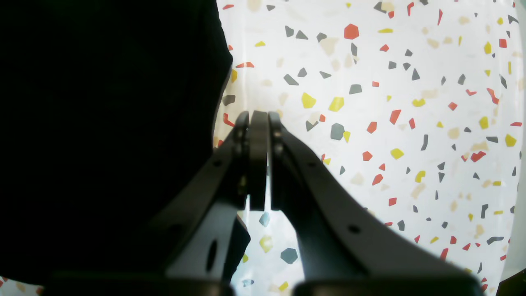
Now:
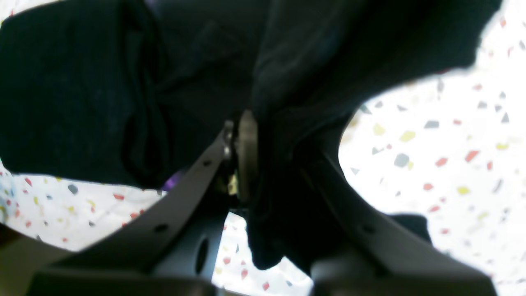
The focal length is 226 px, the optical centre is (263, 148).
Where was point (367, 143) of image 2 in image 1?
[299, 118]
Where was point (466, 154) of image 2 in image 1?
[390, 115]
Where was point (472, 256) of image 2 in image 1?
[421, 222]
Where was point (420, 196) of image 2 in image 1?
[363, 168]
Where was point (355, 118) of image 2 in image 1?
[282, 92]
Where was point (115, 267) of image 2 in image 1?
on the gripper
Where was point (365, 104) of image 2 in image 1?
[290, 74]
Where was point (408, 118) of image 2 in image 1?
[333, 84]
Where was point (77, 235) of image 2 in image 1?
out of view
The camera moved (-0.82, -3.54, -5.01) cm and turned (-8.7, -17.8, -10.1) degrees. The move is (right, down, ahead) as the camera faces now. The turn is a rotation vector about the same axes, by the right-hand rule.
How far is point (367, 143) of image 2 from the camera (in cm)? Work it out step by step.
Same point in image 1: (299, 118)
Lens distortion: small
Corrected for the turn = (299, 118) rotated by (8.7, 17.8, 10.1) degrees = (389, 91)
Parallax in y = 91 - 143 = -52 px
Pixels from centre = 91 - 148 = -57 px
Depth = (focal length * move down - pixels from centre * move ahead) / parallax = (226 * (-3.54) - (-57) * (-5.01)) / (-52) = (-800.04 - 285.57) / (-52) = -1085.61 / (-52) = 20.9 cm
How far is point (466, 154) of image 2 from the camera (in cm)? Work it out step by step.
Same point in image 1: (390, 115)
Lens distortion: small
Corrected for the turn = (390, 115) rotated by (8.7, 17.8, 10.1) degrees = (523, 102)
Parallax in x = 523 - 466 = 57 px
Pixels from centre = 523 - 263 = 260 px
Depth = (focal length * move right - pixels from centre * move ahead) / parallax = (226 * (-0.82) - 260 * (-5.01)) / 57 = (-185.32 - (-1302.6)) / 57 = 1117.28 / 57 = 19.6 cm
